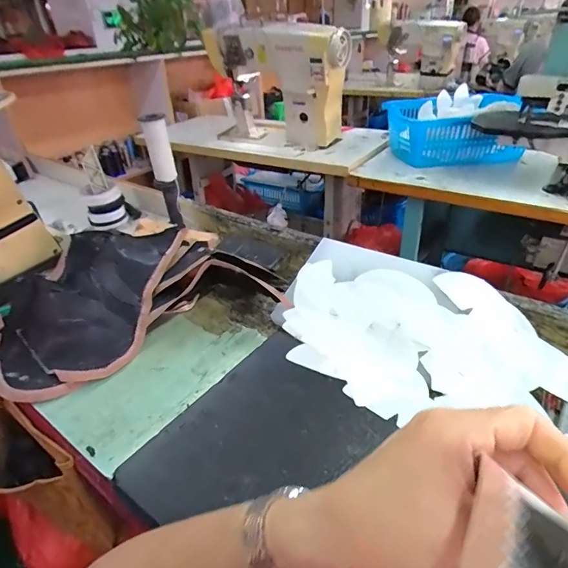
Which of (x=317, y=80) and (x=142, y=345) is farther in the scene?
(x=317, y=80)

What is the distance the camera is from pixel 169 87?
2394 millimetres

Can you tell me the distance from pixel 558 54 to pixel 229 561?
1.56 metres

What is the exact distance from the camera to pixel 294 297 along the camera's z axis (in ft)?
2.27

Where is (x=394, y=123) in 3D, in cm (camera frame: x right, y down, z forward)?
(43.0, -62.6, 152.7)

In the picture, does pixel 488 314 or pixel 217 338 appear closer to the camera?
pixel 488 314

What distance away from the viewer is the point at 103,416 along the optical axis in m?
0.56

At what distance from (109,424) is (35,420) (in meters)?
0.13

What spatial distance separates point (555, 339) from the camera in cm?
60.0

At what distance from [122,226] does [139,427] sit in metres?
0.73

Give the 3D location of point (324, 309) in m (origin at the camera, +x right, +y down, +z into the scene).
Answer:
(0.069, 0.044, 0.670)

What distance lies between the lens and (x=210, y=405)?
0.53m

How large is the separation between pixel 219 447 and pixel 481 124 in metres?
1.25

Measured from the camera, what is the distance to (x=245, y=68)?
1720 millimetres

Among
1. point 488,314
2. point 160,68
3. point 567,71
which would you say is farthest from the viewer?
point 160,68

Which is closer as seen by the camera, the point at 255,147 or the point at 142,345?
the point at 142,345

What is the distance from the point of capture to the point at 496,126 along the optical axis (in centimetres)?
123.1

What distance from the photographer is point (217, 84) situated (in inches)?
102.42

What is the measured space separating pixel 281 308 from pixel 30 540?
59.7 centimetres

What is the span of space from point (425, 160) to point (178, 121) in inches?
68.73

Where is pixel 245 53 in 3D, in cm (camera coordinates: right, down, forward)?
(-16.4, -98.3, 167.1)

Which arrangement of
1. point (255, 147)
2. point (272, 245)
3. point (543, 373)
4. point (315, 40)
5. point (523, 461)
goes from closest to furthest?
point (523, 461)
point (543, 373)
point (272, 245)
point (315, 40)
point (255, 147)

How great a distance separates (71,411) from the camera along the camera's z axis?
1.879ft
